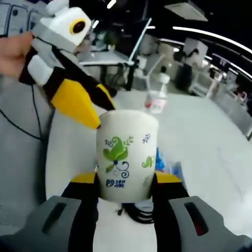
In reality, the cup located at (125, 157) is five centimetres wide.
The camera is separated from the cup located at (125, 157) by eight centimetres.
